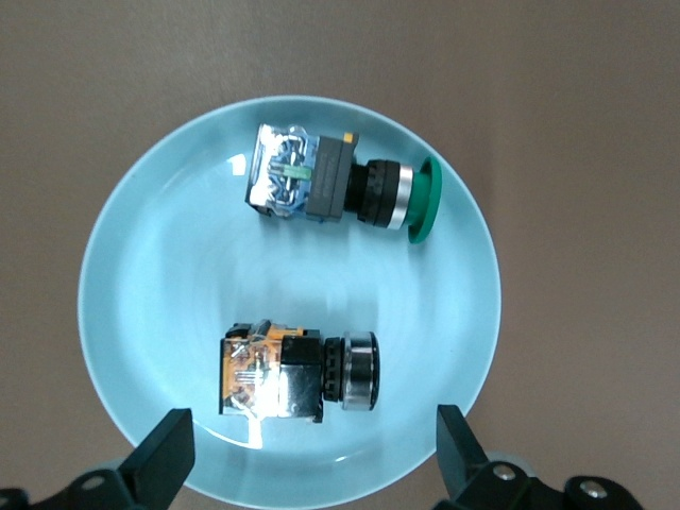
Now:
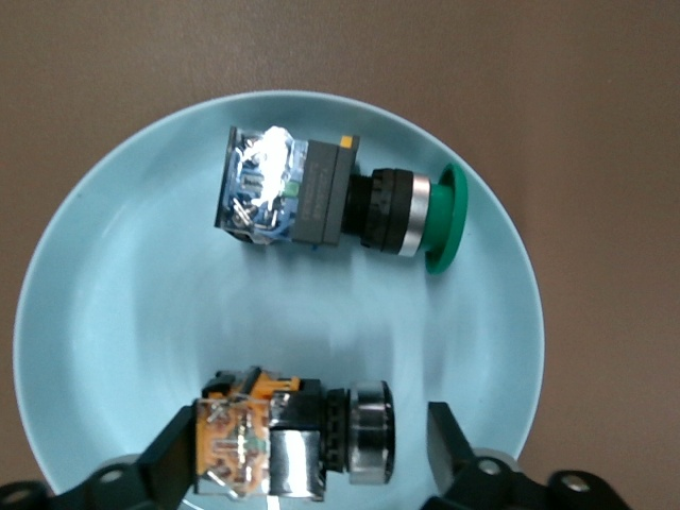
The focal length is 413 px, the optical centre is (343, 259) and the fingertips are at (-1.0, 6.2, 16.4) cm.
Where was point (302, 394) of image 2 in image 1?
[306, 337]
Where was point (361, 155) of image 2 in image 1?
[358, 149]
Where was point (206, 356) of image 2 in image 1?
[228, 309]
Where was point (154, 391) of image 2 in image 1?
[184, 338]
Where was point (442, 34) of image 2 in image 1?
[424, 52]
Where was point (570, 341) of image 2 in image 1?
[522, 307]
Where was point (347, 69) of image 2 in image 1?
[347, 78]
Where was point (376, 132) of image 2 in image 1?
[371, 130]
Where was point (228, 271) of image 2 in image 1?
[249, 240]
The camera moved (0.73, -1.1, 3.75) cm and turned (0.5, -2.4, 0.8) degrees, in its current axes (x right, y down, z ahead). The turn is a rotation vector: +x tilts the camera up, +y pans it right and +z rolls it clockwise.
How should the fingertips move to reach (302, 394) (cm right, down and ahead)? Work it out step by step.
Same point in image 1: (306, 337)
Lens distortion: small
Without the rotation = (306, 337) rotated by (-0.5, 2.4, -0.8) degrees = (324, 341)
Shift in y = 341 - 394 = -53 px
Pixels from centre = 341 - 259 = 82 px
Depth = (focal length · move down - pixels from centre · move ahead) / shift = (413 · (-1.1) - 82 · 3.75) / (-53) = (-454.3 - 307.5) / (-53) = -761.8 / (-53) = 14.4 cm
Right of the camera = (x - centre x) · depth / focal length = (302 - 343) · 14.4 / 413 = -1.4 cm
Down from the camera = (y - centre y) · depth / focal length = (394 - 259) · 14.4 / 413 = 4.7 cm
Offset = (right, down, depth) - fingertips = (-1.4, 4.7, 14.4) - (-1.0, 6.2, 16.4) = (-0.4, -1.5, -2.0) cm
Between the fingers? maybe
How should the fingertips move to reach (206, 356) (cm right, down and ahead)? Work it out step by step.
Same point in image 1: (228, 309)
Lens distortion: small
Without the rotation = (228, 309) rotated by (-0.5, 2.4, -0.8) degrees = (247, 314)
Shift in y = 314 - 356 = -42 px
Pixels from centre = 314 - 259 = 55 px
Depth = (focal length · move down - pixels from centre · move ahead) / shift = (413 · (-1.1) - 55 · 3.75) / (-42) = (-454.3 - 206.25) / (-42) = -660.55 / (-42) = 15.7 cm
Right of the camera = (x - centre x) · depth / focal length = (206 - 343) · 15.7 / 413 = -5.2 cm
Down from the camera = (y - centre y) · depth / focal length = (356 - 259) · 15.7 / 413 = 3.7 cm
Offset = (right, down, depth) - fingertips = (-5.2, 3.7, 15.7) - (-1.0, 6.2, 16.4) = (-4.2, -2.5, -0.7) cm
Between the fingers? no
